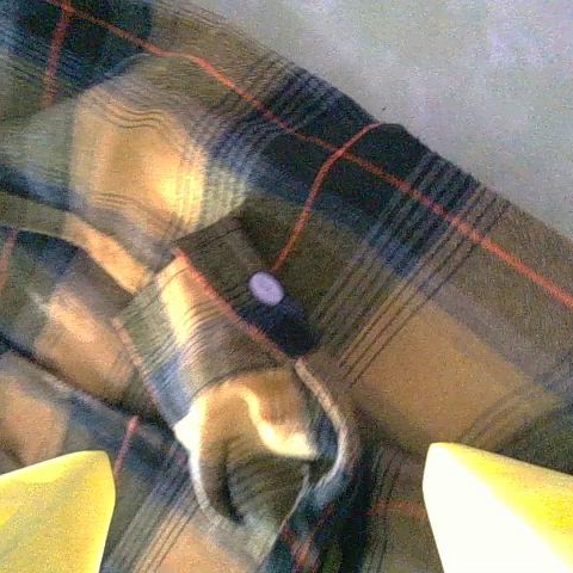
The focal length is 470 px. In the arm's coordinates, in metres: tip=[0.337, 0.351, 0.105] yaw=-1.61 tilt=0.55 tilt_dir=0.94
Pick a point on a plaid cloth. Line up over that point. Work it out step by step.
Plaid cloth: at (109, 160)
Spot straight below the gripper: (345, 386)
Offset right in the picture: about -0.091 m
Offset up in the picture: about 0.073 m
Picture right, in the arm's axes = (cos(yaw), sin(yaw)) = (cos(-1.61), sin(-1.61)) = (-0.039, -0.999)
Picture up, in the arm's axes = (-sin(yaw), cos(yaw)) = (0.999, -0.039)
Move = offset right * picture right + offset up * picture up = -0.091 * (-0.039, -0.999) + 0.073 * (0.999, -0.039) = (0.076, 0.088) m
Goal = tip + move = (0.337, 0.351) + (0.076, 0.088) = (0.413, 0.439) m
Length of the move = sqrt(0.076^2 + 0.088^2) = 0.116 m
Already lined up (within 0.02 m)? 0.116 >= 0.02, so no
